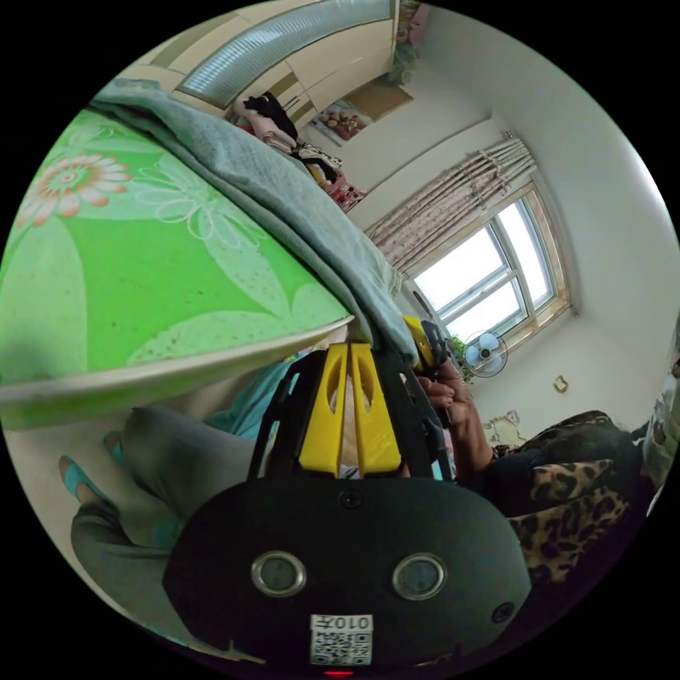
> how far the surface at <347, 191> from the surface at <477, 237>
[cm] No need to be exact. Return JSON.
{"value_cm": 170}
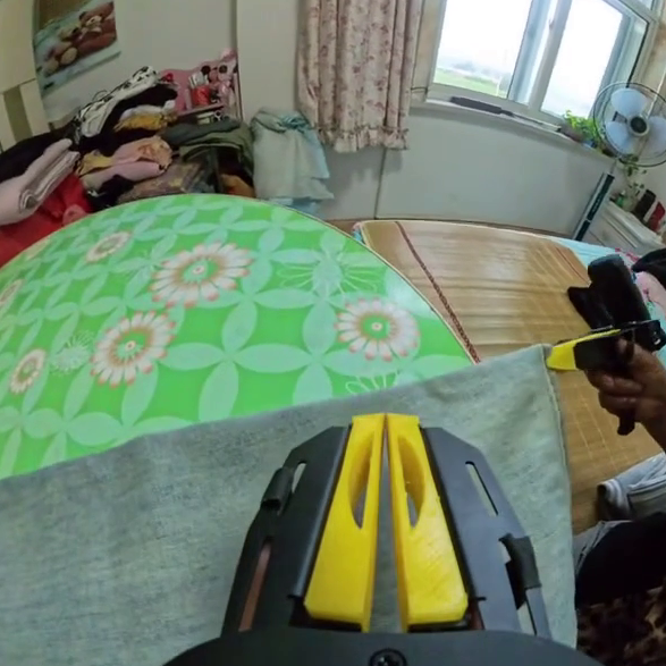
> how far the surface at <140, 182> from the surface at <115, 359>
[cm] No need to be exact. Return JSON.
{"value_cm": 138}
